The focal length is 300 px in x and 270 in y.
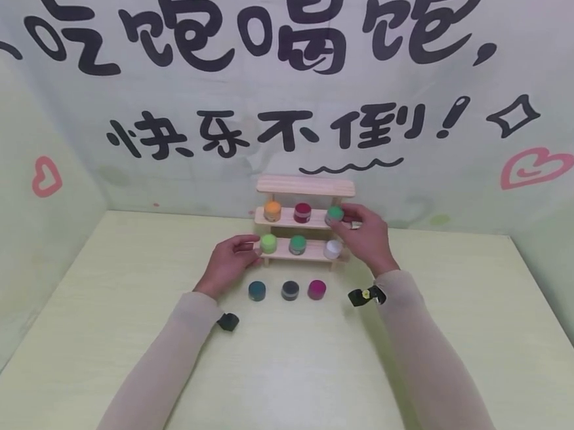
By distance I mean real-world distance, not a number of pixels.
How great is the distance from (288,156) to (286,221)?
143 millimetres

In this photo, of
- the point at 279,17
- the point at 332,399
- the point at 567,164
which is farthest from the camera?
the point at 567,164

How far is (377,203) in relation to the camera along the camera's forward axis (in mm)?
675

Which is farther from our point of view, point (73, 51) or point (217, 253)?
point (217, 253)

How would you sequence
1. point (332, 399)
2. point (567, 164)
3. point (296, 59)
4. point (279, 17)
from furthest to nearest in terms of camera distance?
point (567, 164)
point (332, 399)
point (296, 59)
point (279, 17)

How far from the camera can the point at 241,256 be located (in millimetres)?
587

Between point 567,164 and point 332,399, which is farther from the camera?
point 567,164

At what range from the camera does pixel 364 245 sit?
1.726ft

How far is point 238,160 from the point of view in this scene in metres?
0.608

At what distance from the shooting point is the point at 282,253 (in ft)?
2.048

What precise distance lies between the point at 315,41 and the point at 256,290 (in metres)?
0.471

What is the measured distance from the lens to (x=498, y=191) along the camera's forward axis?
0.602m

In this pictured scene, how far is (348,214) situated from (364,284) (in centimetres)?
17.0

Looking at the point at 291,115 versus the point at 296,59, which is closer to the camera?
the point at 296,59

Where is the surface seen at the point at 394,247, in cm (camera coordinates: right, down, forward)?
(26.0, 8.8, 74.0)

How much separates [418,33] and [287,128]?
9.46 inches

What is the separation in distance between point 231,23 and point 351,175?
1.177 ft

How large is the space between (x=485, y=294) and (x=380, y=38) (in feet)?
1.906

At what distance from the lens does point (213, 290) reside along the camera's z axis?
1.726 feet

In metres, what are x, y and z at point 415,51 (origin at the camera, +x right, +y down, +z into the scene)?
(0.172, -0.242, 0.404)

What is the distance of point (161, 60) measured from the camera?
44.3 centimetres

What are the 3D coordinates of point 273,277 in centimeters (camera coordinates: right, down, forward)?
(-2.8, 14.3, 63.6)

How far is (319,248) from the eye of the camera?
0.631 metres
